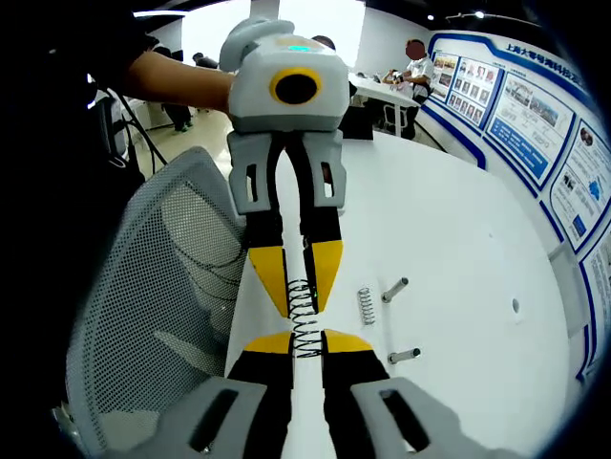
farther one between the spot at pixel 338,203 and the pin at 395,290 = The pin at 395,290.
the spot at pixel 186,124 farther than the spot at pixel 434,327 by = 209 cm.
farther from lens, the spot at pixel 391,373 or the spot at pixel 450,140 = The spot at pixel 450,140.
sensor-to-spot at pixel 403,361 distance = 21 cm.
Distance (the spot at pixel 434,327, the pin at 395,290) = 11 cm.
